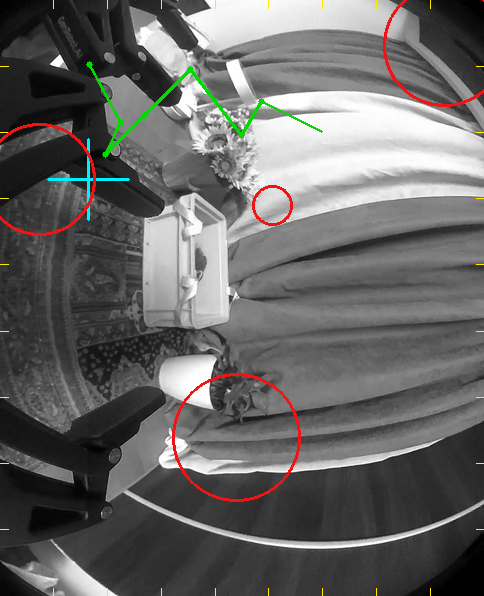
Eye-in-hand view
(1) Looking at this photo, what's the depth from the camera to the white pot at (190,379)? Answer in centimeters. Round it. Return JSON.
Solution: {"result_cm": 51}
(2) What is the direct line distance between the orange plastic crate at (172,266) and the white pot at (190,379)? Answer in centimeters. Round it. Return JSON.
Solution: {"result_cm": 26}
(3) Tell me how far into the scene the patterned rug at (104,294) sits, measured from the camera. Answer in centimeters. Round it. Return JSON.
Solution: {"result_cm": 40}
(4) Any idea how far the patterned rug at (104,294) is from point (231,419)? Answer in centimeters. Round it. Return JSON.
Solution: {"result_cm": 42}
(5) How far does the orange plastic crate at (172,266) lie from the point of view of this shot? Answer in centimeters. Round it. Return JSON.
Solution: {"result_cm": 48}
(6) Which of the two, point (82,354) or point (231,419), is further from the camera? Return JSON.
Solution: {"result": "point (231,419)"}
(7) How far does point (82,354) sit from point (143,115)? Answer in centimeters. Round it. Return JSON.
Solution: {"result_cm": 63}
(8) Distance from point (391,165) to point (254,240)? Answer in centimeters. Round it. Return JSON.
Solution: {"result_cm": 50}
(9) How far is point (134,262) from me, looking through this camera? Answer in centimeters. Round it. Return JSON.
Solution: {"result_cm": 48}
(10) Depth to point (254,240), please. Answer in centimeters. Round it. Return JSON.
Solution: {"result_cm": 70}
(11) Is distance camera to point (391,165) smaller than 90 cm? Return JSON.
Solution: {"result": true}
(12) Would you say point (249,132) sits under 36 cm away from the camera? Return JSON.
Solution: {"result": false}
